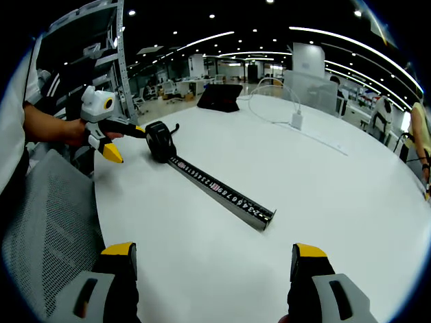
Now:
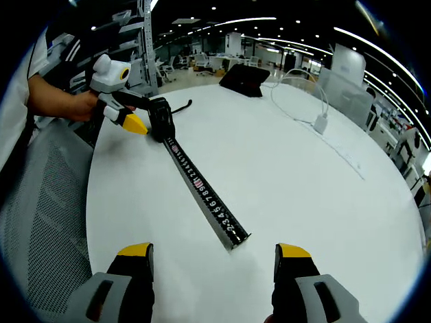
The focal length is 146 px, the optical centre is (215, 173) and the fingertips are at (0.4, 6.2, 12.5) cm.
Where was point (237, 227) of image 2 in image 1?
[262, 210]
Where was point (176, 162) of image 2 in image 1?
[186, 175]
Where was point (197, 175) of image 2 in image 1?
[212, 180]
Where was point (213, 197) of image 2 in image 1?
[232, 194]
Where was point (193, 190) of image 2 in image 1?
[213, 193]
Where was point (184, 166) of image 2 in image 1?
[196, 177]
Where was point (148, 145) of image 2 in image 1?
[151, 166]
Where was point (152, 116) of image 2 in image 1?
[153, 139]
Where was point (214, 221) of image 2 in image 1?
[240, 211]
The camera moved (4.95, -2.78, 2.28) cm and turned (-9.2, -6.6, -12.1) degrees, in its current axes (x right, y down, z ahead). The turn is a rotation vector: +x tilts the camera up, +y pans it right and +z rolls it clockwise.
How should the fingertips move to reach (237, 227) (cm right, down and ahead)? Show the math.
Same point in image 1: (262, 210)
Lens distortion: small
Without the rotation = (262, 210) rotated by (9.2, 6.6, 12.1) degrees = (273, 198)
Parallax in x = 273 − 237 = 36 px
Pixels from centre = 273 − 215 = 58 px
Depth = (focal length × move right − pixels from centre × move ahead) / parallax = (146 × 4.95 − 58 × 2.28) / 36 = (722.7 − 132.24) / 36 = 590.46 / 36 = 16.4 cm
Right of the camera ≈ 2.7 cm
Down from the camera ≈ 6.5 cm
From the fingertips = (right, down, depth) − fingertips = (2.7, 6.5, 16.4) − (0.4, 6.2, 12.5) = (2.3, 0.3, 3.9) cm
Between the fingers? no
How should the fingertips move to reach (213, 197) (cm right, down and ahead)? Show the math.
Same point in image 1: (232, 194)
Lens distortion: small
Without the rotation = (232, 194) rotated by (9.2, 6.6, 12.1) degrees = (247, 176)
Parallax in x = 247 − 213 = 34 px
Pixels from centre = 247 − 215 = 32 px
Depth = (focal length × move right − pixels from centre × move ahead) / parallax = (146 × 4.95 − 32 × 2.28) / 34 = (722.7 − 72.96) / 34 = 649.74 / 34 = 19.1 cm
Right of the camera = (x − centre x) × depth / focal length = (213 − 215) × 19.1 / 146 = -0.3 cm
Down from the camera = (y − centre y) × depth / focal length = (197 − 173) × 19.1 / 146 = 3.1 cm
From the fingertips = (right, down, depth) − fingertips = (-0.3, 3.1, 19.1) − (0.4, 6.2, 12.5) = (-0.7, -3.1, 6.6) cm
Between the fingers? no
